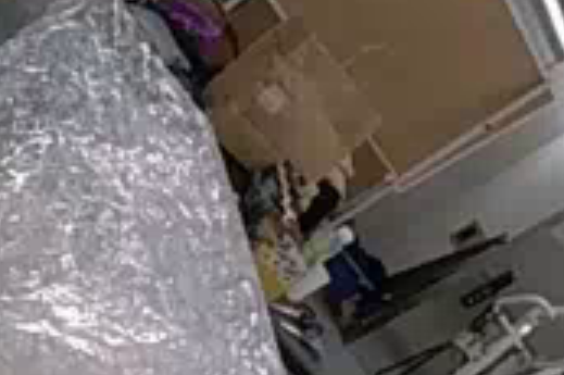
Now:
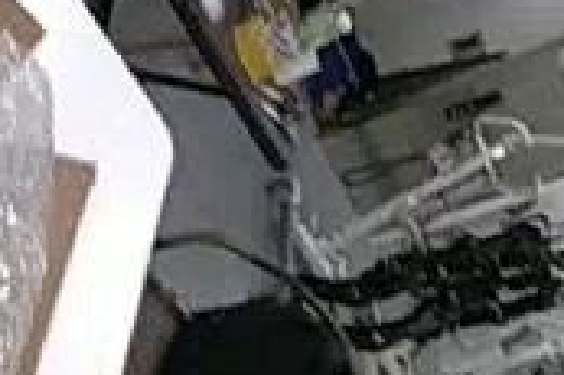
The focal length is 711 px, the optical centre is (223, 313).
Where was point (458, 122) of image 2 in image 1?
[477, 307]
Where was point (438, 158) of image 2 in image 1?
[465, 344]
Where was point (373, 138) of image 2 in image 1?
[397, 336]
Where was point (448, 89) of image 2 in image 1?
[459, 278]
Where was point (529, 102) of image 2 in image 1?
[542, 277]
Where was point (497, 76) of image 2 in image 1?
[503, 258]
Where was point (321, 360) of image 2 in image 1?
out of view
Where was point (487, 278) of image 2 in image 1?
out of view
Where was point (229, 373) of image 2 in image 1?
out of view
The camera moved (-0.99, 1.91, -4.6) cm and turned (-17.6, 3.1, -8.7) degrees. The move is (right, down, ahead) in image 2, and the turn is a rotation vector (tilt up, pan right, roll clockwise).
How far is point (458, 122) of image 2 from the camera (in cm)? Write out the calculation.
Same point in image 1: (477, 307)
Lens distortion: small
With the camera's turn undone = (477, 307) rotated by (17.6, -3.1, 8.7) degrees = (459, 122)
Parallax in x = 459 - 458 = 1 px, too small to triangulate
Depth ≈ 456.8 cm
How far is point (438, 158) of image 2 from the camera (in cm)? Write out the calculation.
Same point in image 1: (465, 344)
Lens distortion: small
With the camera's turn undone = (465, 344) rotated by (17.6, -3.1, 8.7) degrees = (438, 158)
Parallax in x = 438 - 438 = 0 px, too small to triangulate
Depth ≈ 350.3 cm
